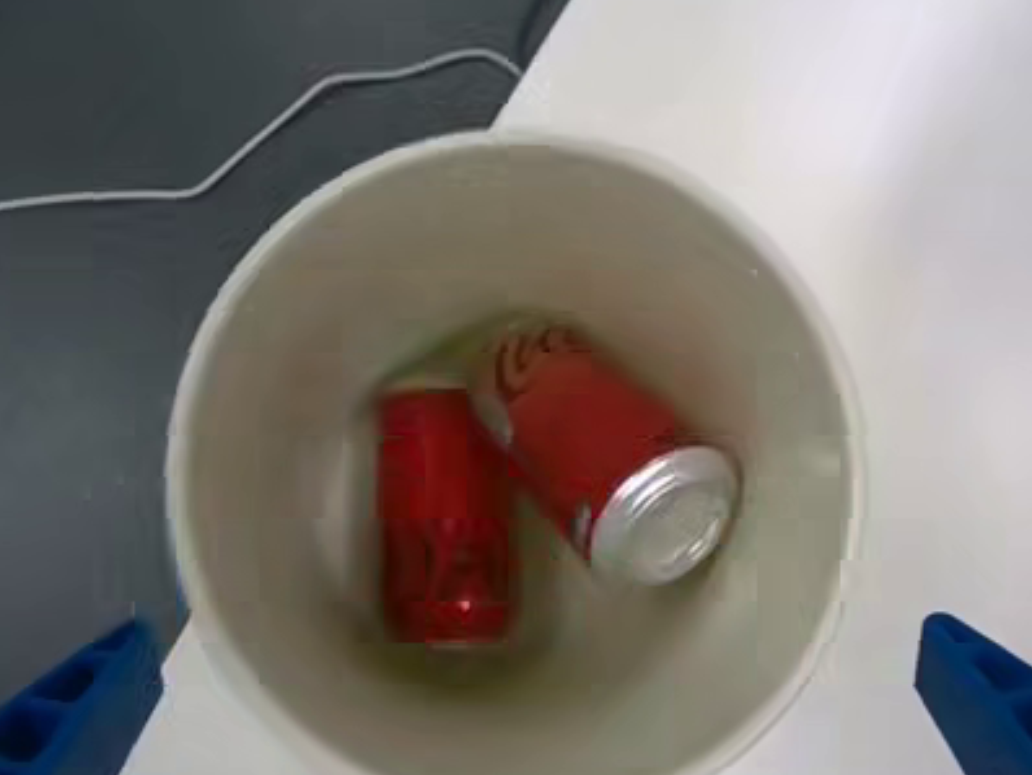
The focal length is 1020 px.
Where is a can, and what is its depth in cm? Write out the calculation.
Location: (444, 504)
Endpoints: (444, 387), (444, 646)
Apparent size = 646 − 387 = 259 px
True size ≈ 11.4 cm
Depth = focal length × true size / apparent size = 1020 × 11.4 / 259 = 44.9 cm
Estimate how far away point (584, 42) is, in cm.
61.9
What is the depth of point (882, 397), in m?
0.589
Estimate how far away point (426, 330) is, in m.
0.447
